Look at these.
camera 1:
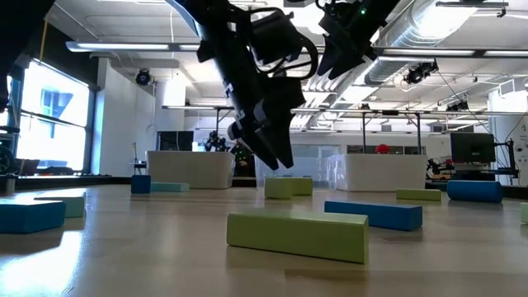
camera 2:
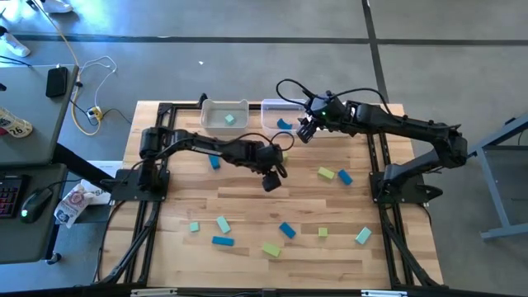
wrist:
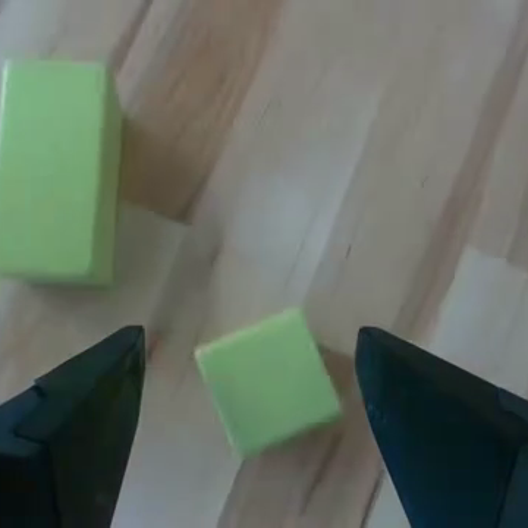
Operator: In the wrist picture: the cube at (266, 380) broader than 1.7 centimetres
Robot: Yes
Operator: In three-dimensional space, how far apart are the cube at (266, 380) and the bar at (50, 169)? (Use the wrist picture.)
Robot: Approximately 7.8 centimetres
